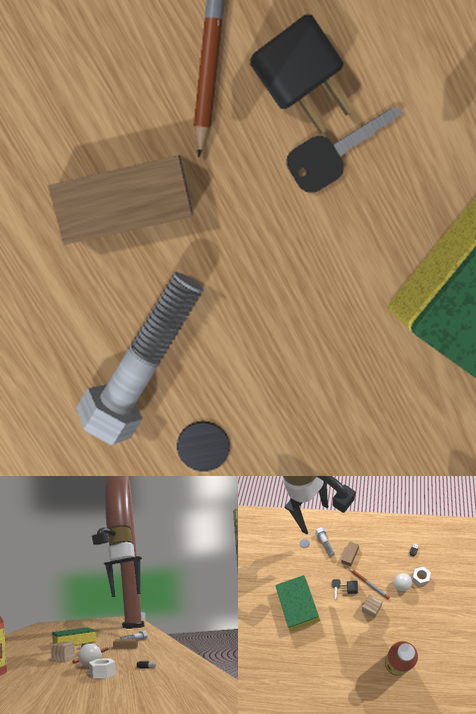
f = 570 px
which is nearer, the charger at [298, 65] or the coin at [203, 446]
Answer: It's the charger.
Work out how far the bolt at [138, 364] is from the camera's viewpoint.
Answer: Depth: 24.4 centimeters.
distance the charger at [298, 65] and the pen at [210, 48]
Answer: Roughly 3.7 centimeters in a straight line.
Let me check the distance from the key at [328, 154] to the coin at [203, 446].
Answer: I get 14.8 centimeters.
